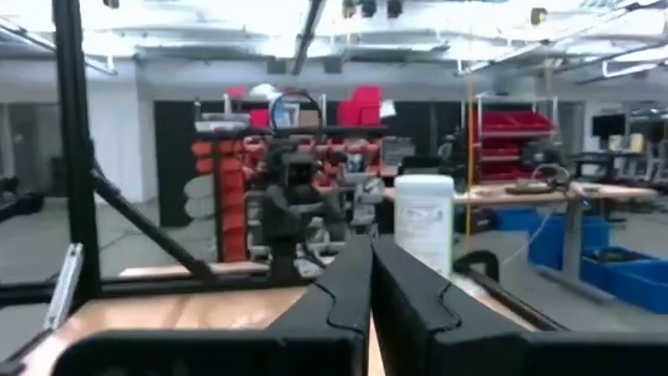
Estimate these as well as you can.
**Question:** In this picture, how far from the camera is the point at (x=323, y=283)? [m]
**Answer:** 0.074 m

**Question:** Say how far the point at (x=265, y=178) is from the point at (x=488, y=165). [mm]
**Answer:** 3421 mm

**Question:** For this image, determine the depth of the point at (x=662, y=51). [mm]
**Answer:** 4986 mm

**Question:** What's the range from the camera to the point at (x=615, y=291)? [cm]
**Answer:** 265.0 cm

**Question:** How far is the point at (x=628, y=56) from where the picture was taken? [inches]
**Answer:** 196.5 in

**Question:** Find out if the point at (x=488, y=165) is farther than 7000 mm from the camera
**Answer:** No

